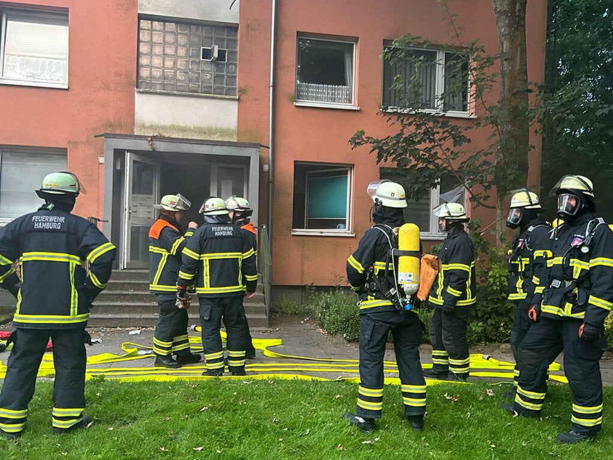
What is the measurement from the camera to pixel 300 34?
39.8ft

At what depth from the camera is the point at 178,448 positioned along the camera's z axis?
4.00m

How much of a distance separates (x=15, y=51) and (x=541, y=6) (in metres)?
12.1

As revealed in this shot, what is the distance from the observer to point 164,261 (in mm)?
6559

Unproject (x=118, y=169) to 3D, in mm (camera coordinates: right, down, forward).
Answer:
(-3955, -1282, 11062)

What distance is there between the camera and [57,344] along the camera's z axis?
421 cm

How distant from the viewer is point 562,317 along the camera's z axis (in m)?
4.48

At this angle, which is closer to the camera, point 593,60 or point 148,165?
point 148,165

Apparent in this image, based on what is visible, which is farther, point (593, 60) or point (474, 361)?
point (593, 60)

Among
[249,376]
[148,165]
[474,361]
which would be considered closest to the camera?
[249,376]

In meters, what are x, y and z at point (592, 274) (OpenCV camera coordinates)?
(2.33, 0.36, 4.34)

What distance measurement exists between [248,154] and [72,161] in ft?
12.1

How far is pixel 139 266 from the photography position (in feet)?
36.4

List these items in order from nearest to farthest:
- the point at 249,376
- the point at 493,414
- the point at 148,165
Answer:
the point at 493,414, the point at 249,376, the point at 148,165

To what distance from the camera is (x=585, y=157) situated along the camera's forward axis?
18241 millimetres

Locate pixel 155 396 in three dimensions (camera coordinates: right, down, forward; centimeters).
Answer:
(-141, 156, 491)

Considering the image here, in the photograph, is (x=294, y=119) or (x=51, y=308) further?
(x=294, y=119)

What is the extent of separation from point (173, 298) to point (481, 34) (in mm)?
10209

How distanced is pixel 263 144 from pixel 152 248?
18.8ft

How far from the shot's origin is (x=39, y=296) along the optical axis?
412cm

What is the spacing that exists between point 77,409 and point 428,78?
11.2 metres

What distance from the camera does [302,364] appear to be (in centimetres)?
696

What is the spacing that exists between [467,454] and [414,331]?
104 cm
